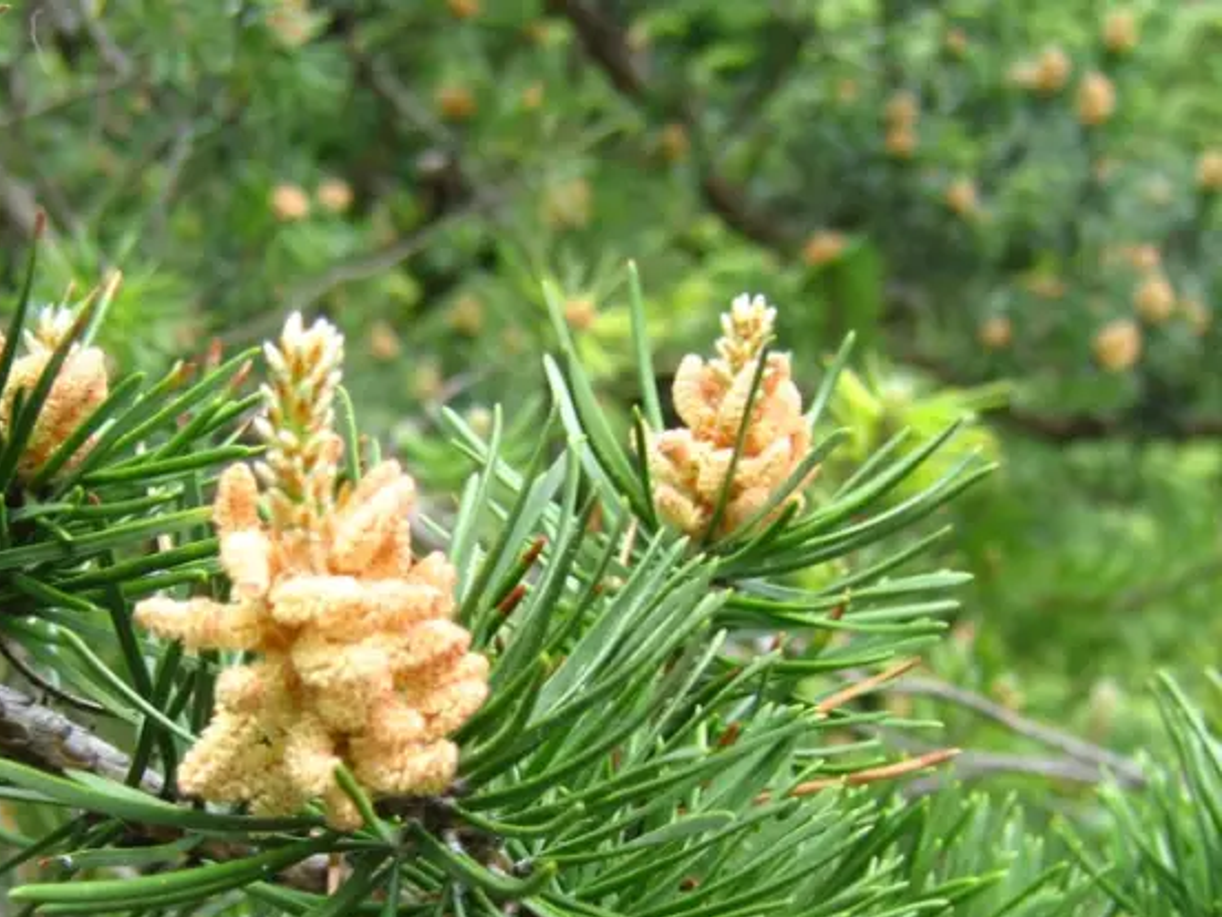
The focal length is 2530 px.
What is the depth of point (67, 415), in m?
0.263
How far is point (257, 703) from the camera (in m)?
0.235
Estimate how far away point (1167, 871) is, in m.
0.327
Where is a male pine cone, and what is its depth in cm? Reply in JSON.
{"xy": [322, 621], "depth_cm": 22.9}
